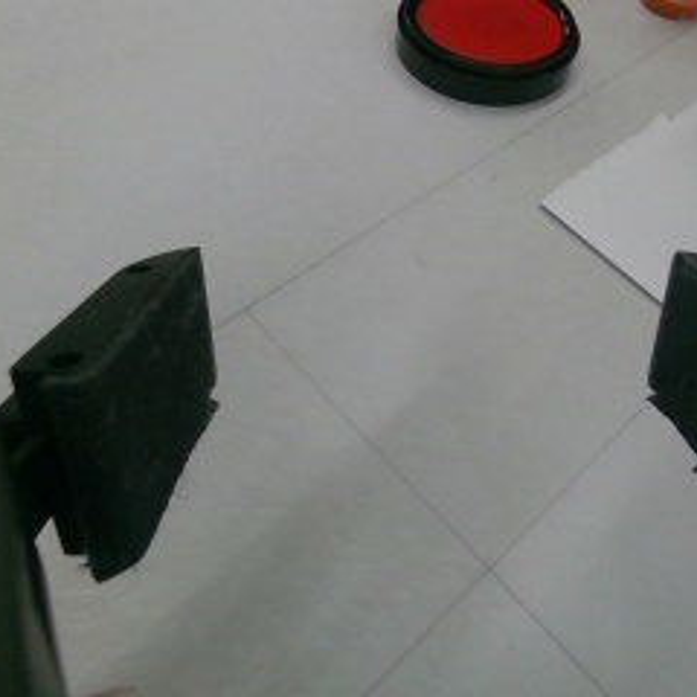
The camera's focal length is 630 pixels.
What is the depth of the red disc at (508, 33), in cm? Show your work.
Physical size ≈ 5.2 cm
Opposite edges: (425, 33), (561, 33)
Size in pixels = 561 - 425 = 136 px
Depth = focal length * physical size / size in pixels = 630 * 5.2 / 136 = 24.1 cm
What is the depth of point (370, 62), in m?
0.24
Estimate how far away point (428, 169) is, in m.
0.21
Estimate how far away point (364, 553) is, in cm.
14.2
